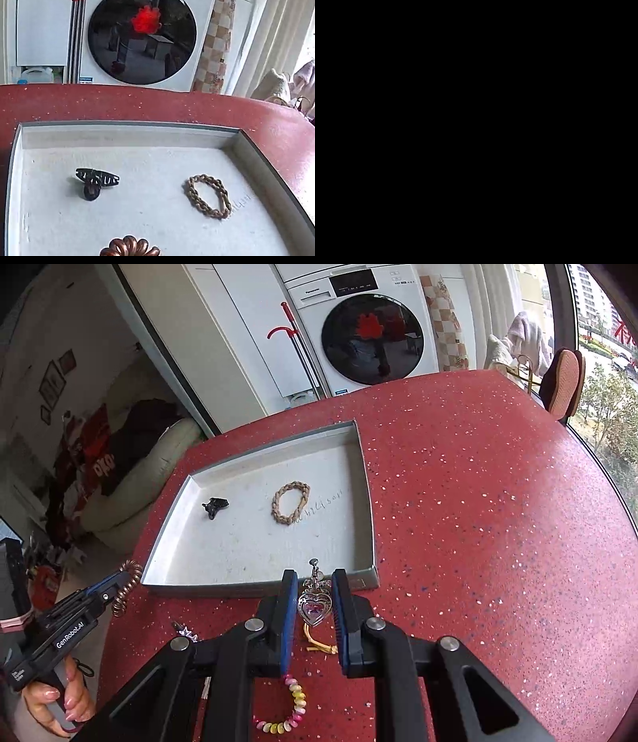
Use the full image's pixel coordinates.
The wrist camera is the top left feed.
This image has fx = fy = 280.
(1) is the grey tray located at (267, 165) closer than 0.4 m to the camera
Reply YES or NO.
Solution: YES.
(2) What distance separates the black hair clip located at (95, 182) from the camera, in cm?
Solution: ~25.7 cm.
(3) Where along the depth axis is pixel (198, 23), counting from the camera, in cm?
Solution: ~128.7 cm.
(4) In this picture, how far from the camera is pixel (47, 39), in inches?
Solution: ~45.4 in.
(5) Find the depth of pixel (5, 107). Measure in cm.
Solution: ~37.4 cm.
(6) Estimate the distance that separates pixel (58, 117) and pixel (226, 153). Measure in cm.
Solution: ~23.6 cm.
